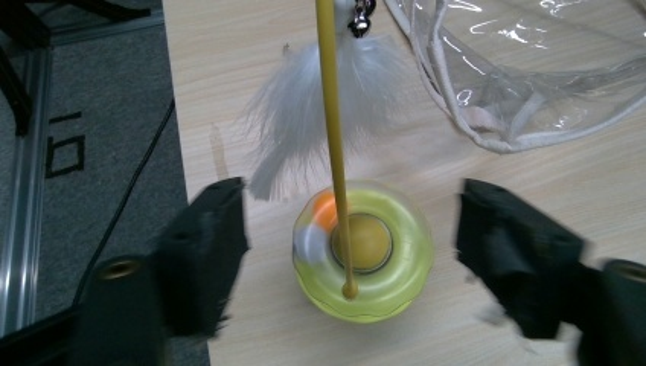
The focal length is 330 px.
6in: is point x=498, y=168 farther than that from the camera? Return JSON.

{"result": true}

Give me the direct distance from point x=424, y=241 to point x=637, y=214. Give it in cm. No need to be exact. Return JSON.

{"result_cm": 20}

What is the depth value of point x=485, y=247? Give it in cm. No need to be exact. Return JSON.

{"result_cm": 9}

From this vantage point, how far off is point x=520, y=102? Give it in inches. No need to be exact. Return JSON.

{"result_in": 11}

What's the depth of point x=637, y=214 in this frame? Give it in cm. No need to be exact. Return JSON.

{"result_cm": 26}

